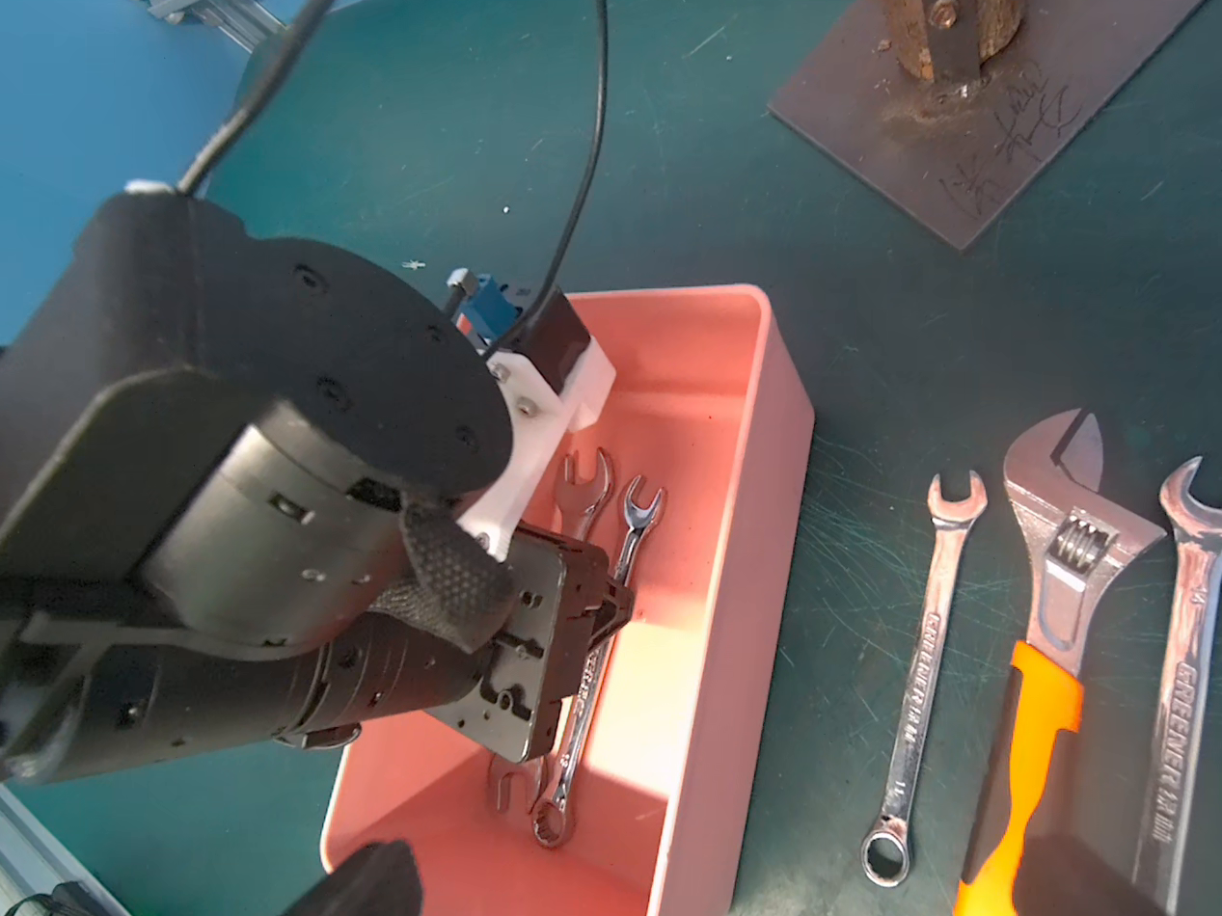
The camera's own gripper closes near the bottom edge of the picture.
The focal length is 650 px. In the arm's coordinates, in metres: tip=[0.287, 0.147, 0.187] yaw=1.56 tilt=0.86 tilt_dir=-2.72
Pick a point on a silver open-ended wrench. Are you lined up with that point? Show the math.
Silver open-ended wrench: pixel (885, 848)
Spot straight below the gripper: (905, 806)
Offset right in the image ≈ -0.009 m
Offset up in the image ≈ -0.014 m
Image right, in the arm's axes = (cos(yaw), sin(yaw)) = (cos(1.56), sin(1.56)) = (0.011, 1.000)
Image up, in the arm's axes = (-sin(yaw), cos(yaw)) = (-1.000, 0.011)
Move = offset right × image right + offset up × image up = -0.009 × (0.011, 1.000) + (-0.014) × (-1.000, 0.011) = (0.014, -0.009) m
New position = tip + move = (0.287, 0.147) + (0.014, -0.009) = (0.301, 0.138) m
Length of the move = √(0.014² + (-0.009)²) = 0.017 m
Lined up (within 0.02 m)? 0.017 < 0.02, so yes
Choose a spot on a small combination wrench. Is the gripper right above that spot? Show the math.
Small combination wrench: pixel (640, 518)
Spot straight below the gripper: (905, 806)
Offset right in the image ≈ -0.117 m
Offset up in the image ≈ 0.122 m
Image right, in the arm's axes = (cos(yaw), sin(yaw)) = (cos(1.56), sin(1.56)) = (0.011, 1.000)
Image up, in the arm's axes = (-sin(yaw), cos(yaw)) = (-1.000, 0.011)
Move = offset right × image right + offset up × image up = -0.117 × (0.011, 1.000) + 0.122 × (-1.000, 0.011) = (-0.123, -0.116) m
New position = tip + move = (0.287, 0.147) + (-0.123, -0.116) = (0.164, 0.031) m
Length of the move = √((-0.123)² + (-0.116)²) = 0.169 m
Lined up (within 0.02 m)? 0.169 ≥ 0.02, so no
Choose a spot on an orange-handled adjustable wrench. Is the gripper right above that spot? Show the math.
Orange-handled adjustable wrench: pixel (1084, 538)
Spot straight below the gripper: (905, 806)
Offset right in the image ≈ 0.072 m
Offset up in the image ≈ 0.089 m
Image right, in the arm's axes = (cos(yaw), sin(yaw)) = (cos(1.56), sin(1.56)) = (0.011, 1.000)
Image up, in the arm's axes = (-sin(yaw), cos(yaw)) = (-1.000, 0.011)
Move = offset right × image right + offset up × image up = 0.072 × (0.011, 1.000) + 0.089 × (-1.000, 0.011) = (-0.088, 0.073) m
New position = tip + move = (0.287, 0.147) + (-0.088, 0.073) = (0.199, 0.220) m
Length of the move = √((-0.088)² + 0.073²) = 0.114 m
Lined up (within 0.02 m)? 0.114 ≥ 0.02, so no
